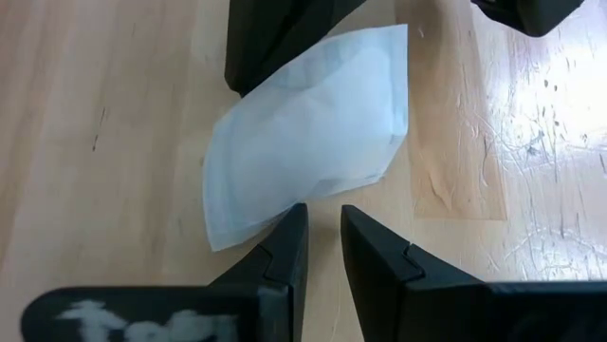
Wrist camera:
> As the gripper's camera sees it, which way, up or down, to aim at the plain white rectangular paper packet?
Up.
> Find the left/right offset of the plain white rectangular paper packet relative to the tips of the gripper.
Left: 0.9 cm.
